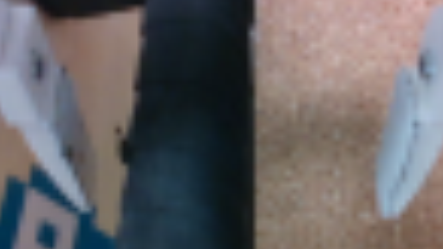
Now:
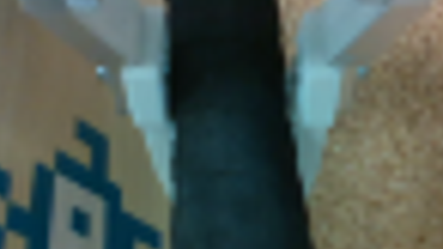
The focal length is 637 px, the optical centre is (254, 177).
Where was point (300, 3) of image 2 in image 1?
out of view
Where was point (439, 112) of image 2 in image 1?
out of view
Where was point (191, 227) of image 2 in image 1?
moved
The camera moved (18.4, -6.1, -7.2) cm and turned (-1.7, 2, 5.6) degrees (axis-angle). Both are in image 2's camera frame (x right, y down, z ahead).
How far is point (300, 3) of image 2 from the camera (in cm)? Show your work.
Match in image 1: out of view, so can't triangulate
Estimated depth ~ 29.6 cm
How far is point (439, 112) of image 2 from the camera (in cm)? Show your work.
Match in image 1: out of view, so can't triangulate
Estimated depth ~ 27.9 cm
